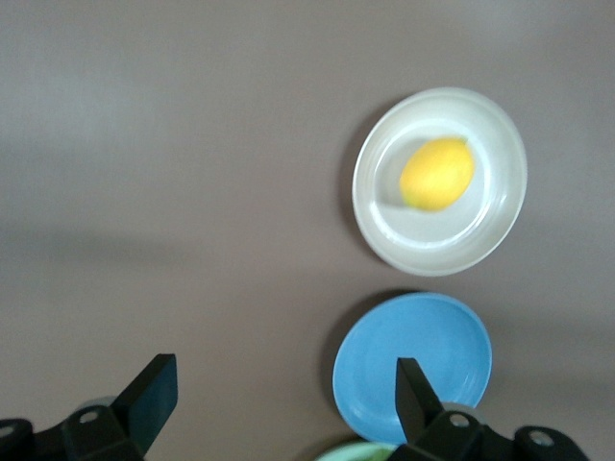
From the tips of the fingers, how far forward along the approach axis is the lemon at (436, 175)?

Around 203 mm to go.

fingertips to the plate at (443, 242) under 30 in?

Yes

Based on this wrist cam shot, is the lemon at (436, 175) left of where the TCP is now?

No

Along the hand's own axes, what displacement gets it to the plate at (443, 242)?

The gripper should go 162 mm right, 30 mm up and 266 mm forward.

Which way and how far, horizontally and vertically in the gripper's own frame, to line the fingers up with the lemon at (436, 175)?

It's 131 mm right and 102 mm up.

